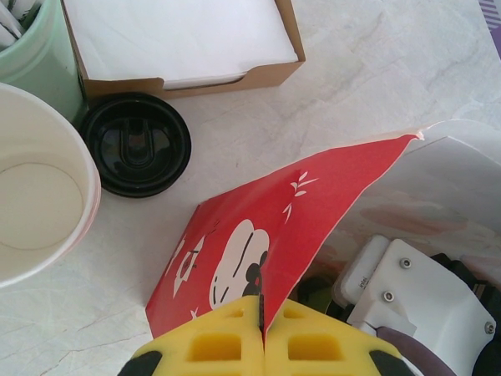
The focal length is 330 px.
If the column index for the cream paper cup were accidentally copied from the loose black lid, would it be too large or too small, with columns numbered left to right?
A: too large B: too small
A
Camera's view: is leftward or rightward the way to push the cream paper cup so it ends up touching the loose black lid?
A: rightward B: leftward
A
If the gripper ignored the item closer to the image's bottom edge, which of the cream paper cup or the loose black lid would it pick?
A: the loose black lid B: the cream paper cup
A
Using screen coordinates where y increases downward, is the dy needed to move a cursor from the loose black lid to the cream paper cup negative or positive?
A: positive B: negative
A
